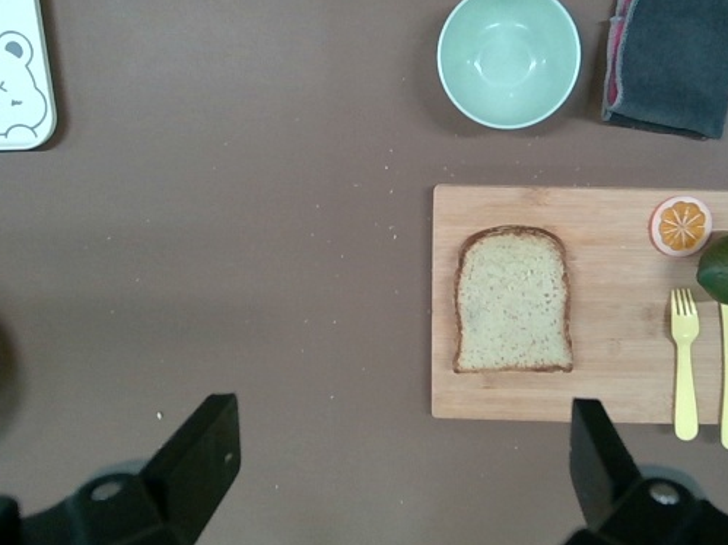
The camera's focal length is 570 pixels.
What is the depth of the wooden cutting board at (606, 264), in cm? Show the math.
True size ≈ 21.7 cm
Endpoints: (603, 403), (608, 188)
Size in the image = √((608 − 603)² + (403 − 188)²) = 215 px
Depth = focal length × true size / size in the image = 570 × 21.7 / 215 = 57.5 cm
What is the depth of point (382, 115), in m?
0.54
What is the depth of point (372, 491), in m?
0.60
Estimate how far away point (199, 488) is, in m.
0.13
